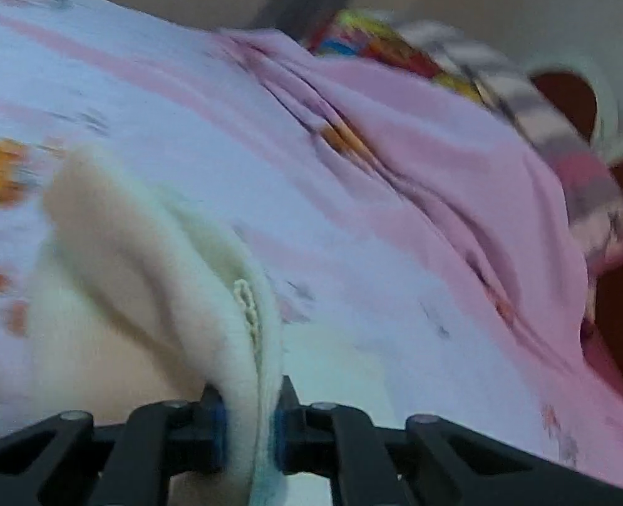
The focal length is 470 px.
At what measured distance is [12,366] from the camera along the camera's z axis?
0.196 metres

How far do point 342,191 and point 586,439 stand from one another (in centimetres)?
52.6

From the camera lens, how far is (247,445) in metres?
0.119

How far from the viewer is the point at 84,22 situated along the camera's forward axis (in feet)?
1.866

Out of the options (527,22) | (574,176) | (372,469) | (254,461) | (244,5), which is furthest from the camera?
(244,5)

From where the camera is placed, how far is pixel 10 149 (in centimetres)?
30.1

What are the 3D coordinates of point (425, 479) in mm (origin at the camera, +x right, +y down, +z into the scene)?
(23, 43, 81)

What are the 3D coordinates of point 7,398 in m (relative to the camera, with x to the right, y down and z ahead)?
(-0.146, 0.071, 0.183)

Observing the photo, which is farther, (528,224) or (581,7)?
(581,7)

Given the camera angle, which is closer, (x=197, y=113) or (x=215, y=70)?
(x=197, y=113)

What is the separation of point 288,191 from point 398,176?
18.9 centimetres

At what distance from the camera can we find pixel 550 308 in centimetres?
65.7

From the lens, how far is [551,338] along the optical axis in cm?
65.6

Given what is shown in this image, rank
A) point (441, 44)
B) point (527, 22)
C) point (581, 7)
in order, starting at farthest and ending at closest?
point (527, 22) → point (581, 7) → point (441, 44)

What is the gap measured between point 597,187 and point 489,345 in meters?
0.387

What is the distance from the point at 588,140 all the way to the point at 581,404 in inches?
26.98

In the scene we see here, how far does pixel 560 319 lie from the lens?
669 mm

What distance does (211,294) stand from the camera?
0.133 meters

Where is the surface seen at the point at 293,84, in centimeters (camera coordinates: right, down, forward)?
(-2.5, -27.4, 72.4)

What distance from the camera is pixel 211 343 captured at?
127 mm

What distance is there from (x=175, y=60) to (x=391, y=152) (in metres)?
0.342

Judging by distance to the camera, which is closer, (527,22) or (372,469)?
(372,469)

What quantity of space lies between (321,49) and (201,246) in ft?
2.547
